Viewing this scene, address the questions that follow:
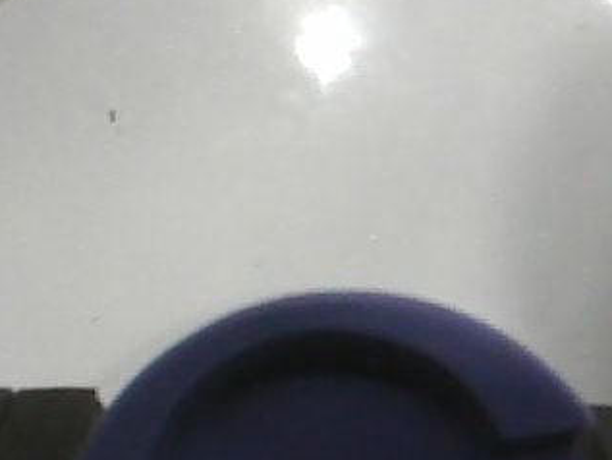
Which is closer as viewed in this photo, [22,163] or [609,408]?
[609,408]

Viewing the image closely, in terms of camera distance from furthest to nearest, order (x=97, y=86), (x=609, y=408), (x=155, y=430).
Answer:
1. (x=97, y=86)
2. (x=609, y=408)
3. (x=155, y=430)

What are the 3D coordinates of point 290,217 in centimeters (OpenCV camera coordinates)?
(-0.5, -0.4, 27.9)

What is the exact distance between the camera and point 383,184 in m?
0.279

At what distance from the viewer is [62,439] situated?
97mm

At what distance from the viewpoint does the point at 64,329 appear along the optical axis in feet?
0.916

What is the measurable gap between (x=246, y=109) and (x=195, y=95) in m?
0.015

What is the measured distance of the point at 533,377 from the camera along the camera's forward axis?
0.088m

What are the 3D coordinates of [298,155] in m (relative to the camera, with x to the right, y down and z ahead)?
(-0.002, -0.022, 0.278)

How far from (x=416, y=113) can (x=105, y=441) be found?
206 millimetres

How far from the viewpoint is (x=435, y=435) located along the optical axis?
0.086m

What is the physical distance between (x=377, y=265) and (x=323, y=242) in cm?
1.8

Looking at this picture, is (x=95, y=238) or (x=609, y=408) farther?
(x=95, y=238)

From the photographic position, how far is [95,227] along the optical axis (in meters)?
0.279

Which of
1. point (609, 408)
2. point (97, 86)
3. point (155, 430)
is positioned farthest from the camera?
point (97, 86)

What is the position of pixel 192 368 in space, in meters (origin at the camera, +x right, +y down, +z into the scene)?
(-0.010, 0.013, 0.087)

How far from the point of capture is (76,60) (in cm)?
27.6

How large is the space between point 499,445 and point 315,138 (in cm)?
20.0

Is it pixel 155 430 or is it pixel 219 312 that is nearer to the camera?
pixel 155 430

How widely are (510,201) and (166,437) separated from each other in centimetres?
21.2

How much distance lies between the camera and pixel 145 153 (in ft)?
0.912

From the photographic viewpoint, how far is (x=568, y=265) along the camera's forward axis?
281 millimetres

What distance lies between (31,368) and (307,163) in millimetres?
100
